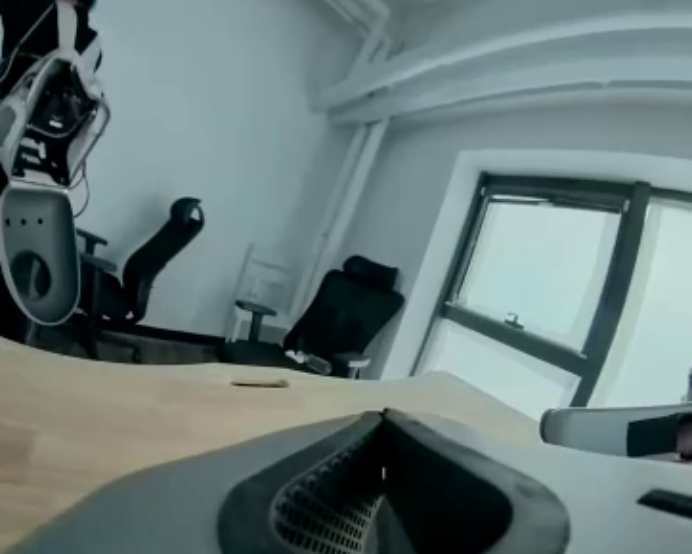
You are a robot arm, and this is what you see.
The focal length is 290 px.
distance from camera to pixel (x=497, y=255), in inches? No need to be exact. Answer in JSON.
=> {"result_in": 61}
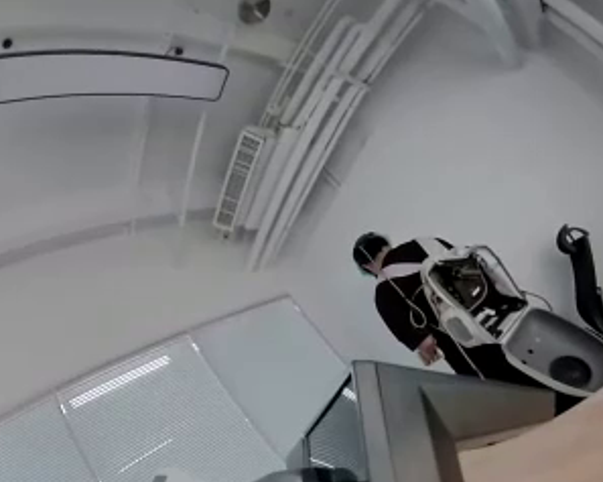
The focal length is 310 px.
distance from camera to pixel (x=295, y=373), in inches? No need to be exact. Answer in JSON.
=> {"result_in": 100}
